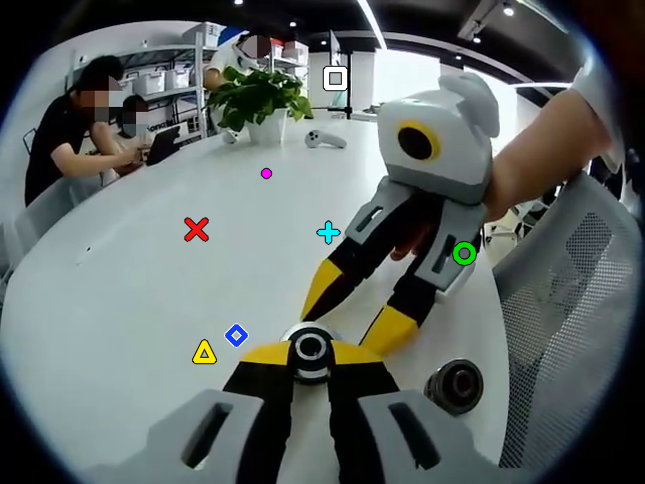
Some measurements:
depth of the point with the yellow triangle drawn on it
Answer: ~13.1 centimeters
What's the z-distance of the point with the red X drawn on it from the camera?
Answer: ~25.8 centimeters
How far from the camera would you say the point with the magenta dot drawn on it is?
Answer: ~42.0 centimeters
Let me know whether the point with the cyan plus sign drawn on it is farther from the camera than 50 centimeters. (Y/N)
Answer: N
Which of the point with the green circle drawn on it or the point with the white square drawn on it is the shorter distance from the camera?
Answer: the point with the green circle drawn on it
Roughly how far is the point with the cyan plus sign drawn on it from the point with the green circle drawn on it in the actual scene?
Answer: ~16.5 centimeters
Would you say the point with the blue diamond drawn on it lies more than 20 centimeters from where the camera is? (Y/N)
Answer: N
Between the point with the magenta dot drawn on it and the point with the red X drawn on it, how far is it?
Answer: ~21.4 centimeters
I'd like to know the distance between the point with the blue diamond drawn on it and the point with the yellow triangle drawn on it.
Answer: ~3.0 centimeters
